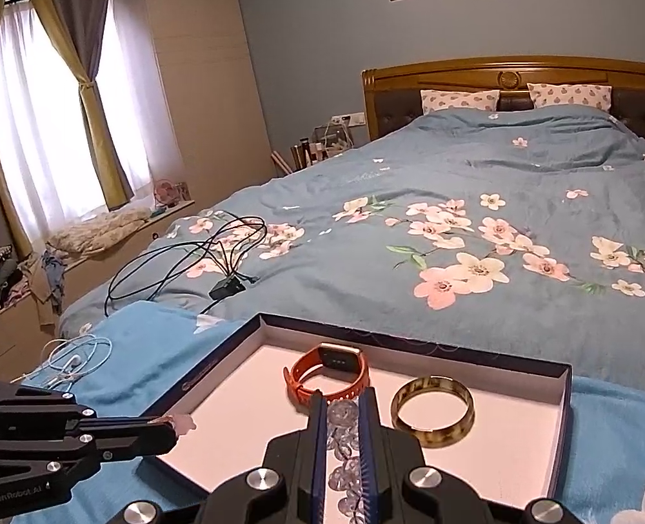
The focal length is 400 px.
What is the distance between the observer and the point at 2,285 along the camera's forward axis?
1.583 metres

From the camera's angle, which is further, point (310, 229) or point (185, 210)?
point (185, 210)

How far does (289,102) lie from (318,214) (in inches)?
79.56

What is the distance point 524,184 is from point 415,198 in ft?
1.189

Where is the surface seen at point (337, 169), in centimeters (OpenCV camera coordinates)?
(5.3, -34.8, 146.8)

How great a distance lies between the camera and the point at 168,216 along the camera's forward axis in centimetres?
240.7

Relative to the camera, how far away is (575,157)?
4.049 feet

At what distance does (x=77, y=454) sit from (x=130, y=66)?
288.8 centimetres

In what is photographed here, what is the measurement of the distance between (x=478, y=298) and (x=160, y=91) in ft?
8.033

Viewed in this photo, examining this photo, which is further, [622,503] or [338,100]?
[338,100]

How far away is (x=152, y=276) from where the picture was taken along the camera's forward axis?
3.056ft

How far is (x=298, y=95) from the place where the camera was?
269.0cm

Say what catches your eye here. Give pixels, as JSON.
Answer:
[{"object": "clear bead bracelet", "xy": [346, 460]}]

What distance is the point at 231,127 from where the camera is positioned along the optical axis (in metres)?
2.712

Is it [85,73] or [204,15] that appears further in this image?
[204,15]

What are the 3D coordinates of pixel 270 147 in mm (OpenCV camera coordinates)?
(-413, -911, 3048)

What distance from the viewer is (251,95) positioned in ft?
9.229

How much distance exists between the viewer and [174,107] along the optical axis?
232.2 centimetres
